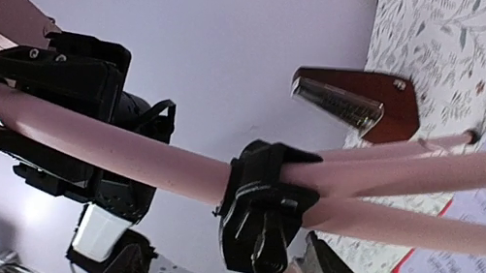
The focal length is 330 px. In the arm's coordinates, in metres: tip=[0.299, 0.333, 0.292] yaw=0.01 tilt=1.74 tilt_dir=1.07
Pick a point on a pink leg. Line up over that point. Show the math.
Pink leg: at (347, 217)
Going straight down, the gripper lands: right of the image
Offset right in the image ≈ 0.017 m (measured parallel to the ground, though from here the point appears left of the landing spot)
Offset up in the image ≈ 0.032 m
Image right, in the arm's axes = (cos(yaw), sin(yaw)) = (cos(0.01), sin(0.01)) = (1.000, 0.010)
Image up, in the arm's axes = (-sin(yaw), cos(yaw)) = (-0.010, 1.000)
Move = offset right × image right + offset up × image up = 0.017 × (1.000, 0.010) + 0.032 × (-0.010, 1.000) = (0.017, 0.032) m
Target = tip + move = (0.299, 0.333) + (0.017, 0.032) = (0.316, 0.365) m
Length of the move = √(0.017² + 0.032²) = 0.036 m
Lined up already (within 0.02 m)? 0.036 ≥ 0.02, so no
